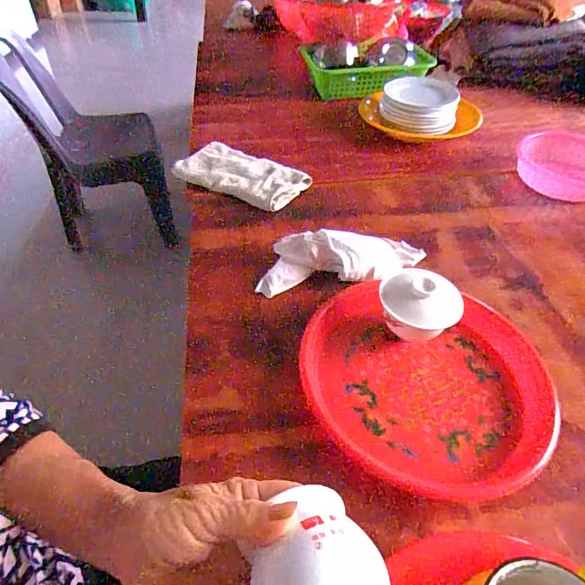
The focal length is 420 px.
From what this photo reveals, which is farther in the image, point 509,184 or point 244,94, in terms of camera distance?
point 244,94

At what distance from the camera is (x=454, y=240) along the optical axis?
65.8 cm

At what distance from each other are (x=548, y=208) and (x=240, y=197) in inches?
20.33

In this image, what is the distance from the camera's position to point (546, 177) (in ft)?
2.341

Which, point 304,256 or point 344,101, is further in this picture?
point 344,101

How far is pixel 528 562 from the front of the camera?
301mm

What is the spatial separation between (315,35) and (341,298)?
914 millimetres

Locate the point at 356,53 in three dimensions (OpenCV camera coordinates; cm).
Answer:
(15.6, -59.3, 100.8)

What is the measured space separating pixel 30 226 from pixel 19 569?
74.95 inches

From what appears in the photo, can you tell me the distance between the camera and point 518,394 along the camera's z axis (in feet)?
1.520

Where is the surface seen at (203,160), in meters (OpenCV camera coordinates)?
(-0.173, -0.255, 0.771)

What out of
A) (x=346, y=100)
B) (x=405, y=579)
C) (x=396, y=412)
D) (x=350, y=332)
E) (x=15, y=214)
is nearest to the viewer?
(x=405, y=579)

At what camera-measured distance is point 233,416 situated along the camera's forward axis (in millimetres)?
449

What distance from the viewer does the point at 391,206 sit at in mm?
710

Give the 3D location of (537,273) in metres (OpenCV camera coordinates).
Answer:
(0.336, -0.029, 0.600)

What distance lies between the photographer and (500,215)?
2.321ft

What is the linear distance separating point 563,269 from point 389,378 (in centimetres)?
33.0

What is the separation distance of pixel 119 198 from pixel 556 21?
1192 millimetres

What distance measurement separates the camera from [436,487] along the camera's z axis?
0.385m

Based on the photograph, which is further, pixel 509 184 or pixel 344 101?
pixel 344 101

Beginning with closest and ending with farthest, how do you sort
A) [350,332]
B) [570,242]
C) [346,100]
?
[350,332] < [570,242] < [346,100]

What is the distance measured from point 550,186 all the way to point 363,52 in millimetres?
572

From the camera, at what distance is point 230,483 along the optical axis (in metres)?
0.269
